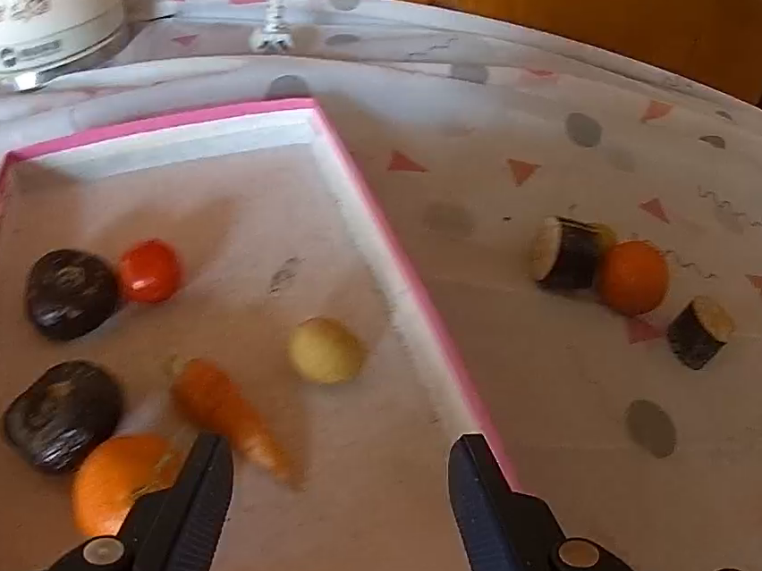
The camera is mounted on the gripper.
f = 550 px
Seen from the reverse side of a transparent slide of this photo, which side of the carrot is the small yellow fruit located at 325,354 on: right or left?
left
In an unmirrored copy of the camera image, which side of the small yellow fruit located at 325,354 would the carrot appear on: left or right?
left
